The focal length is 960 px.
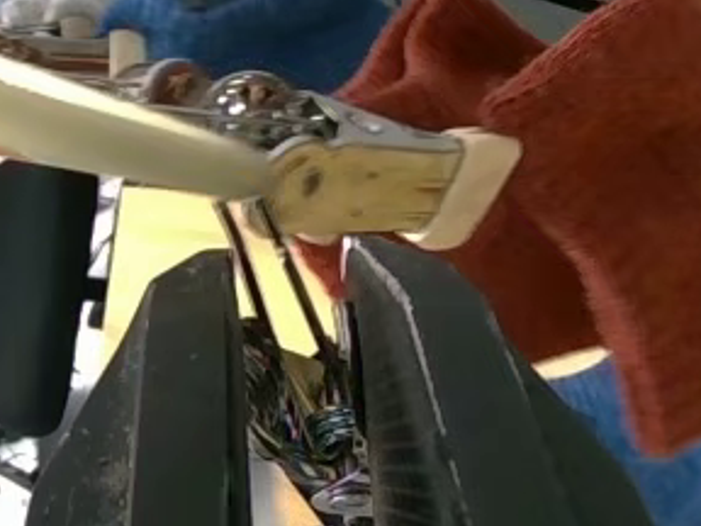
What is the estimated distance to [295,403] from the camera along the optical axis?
0.106 meters

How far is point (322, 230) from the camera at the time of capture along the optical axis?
0.109 metres

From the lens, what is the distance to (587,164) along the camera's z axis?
0.143m

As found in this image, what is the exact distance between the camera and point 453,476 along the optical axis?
6.9 centimetres

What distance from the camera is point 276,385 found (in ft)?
0.345

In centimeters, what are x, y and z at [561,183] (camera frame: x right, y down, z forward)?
(3.0, -1.2, 14.2)

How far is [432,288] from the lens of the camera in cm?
8.7

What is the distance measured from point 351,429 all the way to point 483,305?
2.5 centimetres

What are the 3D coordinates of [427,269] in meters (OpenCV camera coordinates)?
(0.007, 0.000, 0.091)

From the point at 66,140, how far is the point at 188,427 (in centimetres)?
3.5

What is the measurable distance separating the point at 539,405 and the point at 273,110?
45mm

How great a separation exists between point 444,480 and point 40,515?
0.029 metres

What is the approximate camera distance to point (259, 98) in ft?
0.342

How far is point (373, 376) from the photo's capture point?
0.291 ft

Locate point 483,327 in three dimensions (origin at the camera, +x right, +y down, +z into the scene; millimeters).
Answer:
(11, 5, 83)

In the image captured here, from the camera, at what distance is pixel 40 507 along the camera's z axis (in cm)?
6.9
